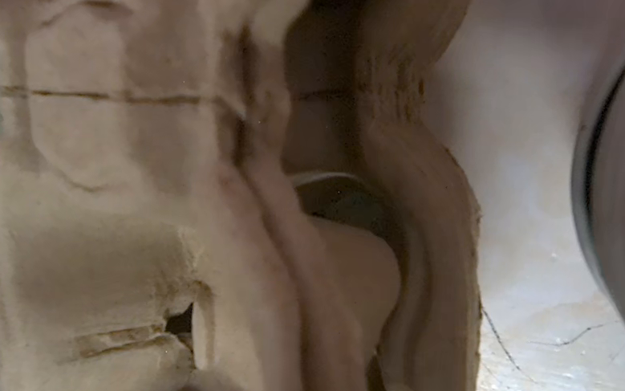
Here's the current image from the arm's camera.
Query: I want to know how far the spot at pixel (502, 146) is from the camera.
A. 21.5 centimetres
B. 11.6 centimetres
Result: A.
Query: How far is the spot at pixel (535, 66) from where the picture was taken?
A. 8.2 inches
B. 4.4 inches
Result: A.
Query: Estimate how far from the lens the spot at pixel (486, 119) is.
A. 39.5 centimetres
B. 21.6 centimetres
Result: B.
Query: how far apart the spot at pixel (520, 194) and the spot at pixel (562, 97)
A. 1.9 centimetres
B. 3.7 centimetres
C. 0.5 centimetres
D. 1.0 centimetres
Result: B.
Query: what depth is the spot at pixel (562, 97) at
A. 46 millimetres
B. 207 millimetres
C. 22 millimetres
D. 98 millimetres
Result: B.
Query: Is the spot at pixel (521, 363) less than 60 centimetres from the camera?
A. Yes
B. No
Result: A.
